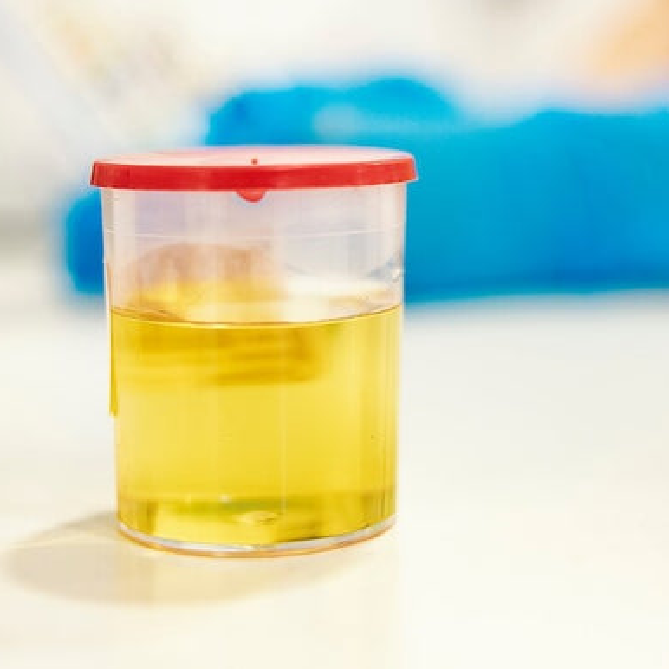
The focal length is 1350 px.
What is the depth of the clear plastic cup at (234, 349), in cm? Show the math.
Opposite edges: (252, 146), (252, 554)
True span ~ 9.2 cm
Span in pixels = 554 - 146 = 408 px
Depth = focal length * true span / span in pixels = 1350 * 9.2 / 408 = 30.4 cm
